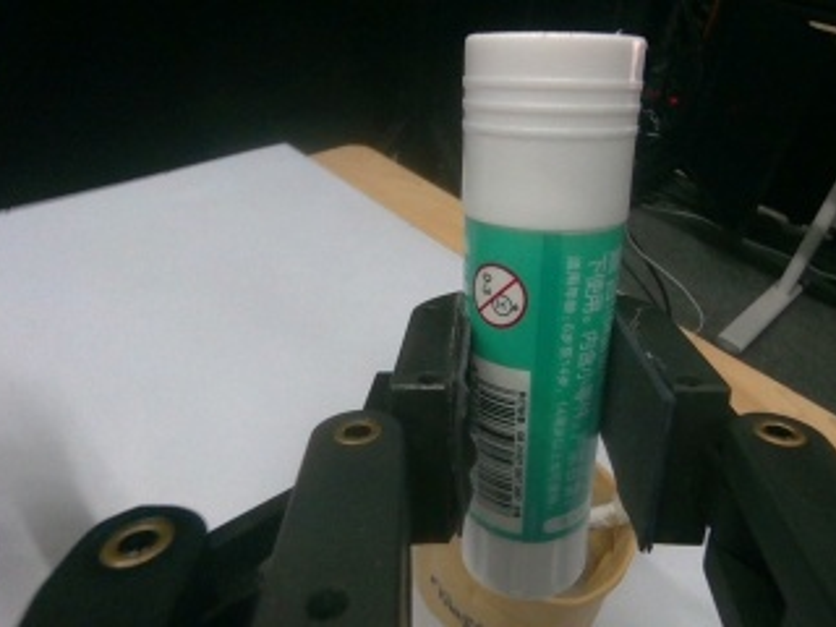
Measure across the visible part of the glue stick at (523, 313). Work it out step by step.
Actual size ≈ 2.3 cm
Edges: (467, 311), (611, 317)
Size in pixels = √((611 − 467)² + (317 − 311)²) = 144 px
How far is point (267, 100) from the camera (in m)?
1.135
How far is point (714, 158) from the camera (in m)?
1.819
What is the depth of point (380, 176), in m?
0.605
